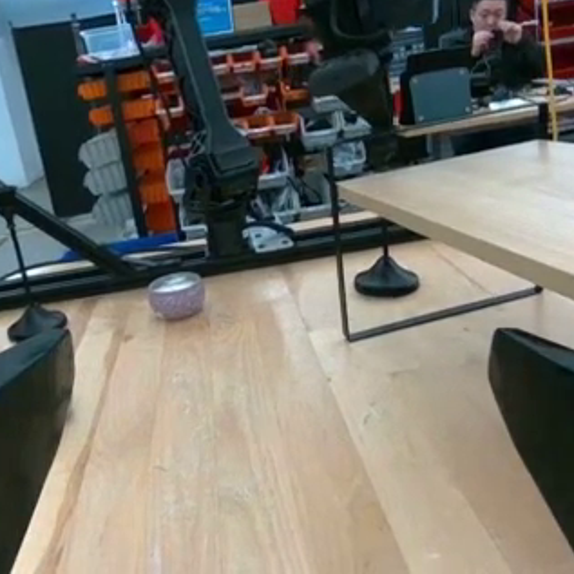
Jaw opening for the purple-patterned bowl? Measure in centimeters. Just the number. 5.9
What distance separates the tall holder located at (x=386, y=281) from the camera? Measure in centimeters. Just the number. 62.1
